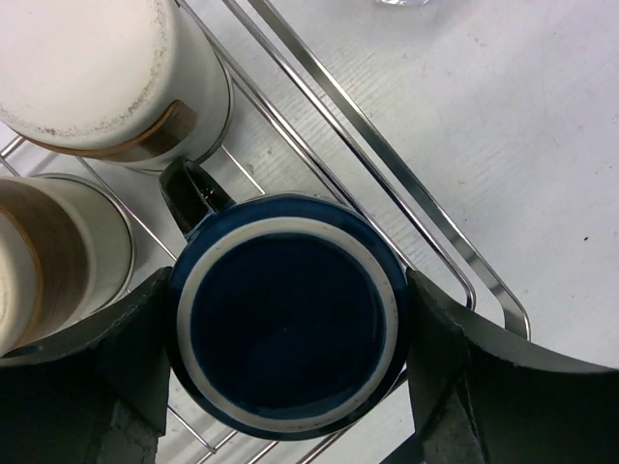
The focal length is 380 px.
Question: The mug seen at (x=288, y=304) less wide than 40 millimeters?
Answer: no

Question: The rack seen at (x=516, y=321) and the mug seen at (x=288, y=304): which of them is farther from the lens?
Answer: rack

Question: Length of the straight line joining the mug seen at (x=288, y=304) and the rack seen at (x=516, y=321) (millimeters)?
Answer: 188

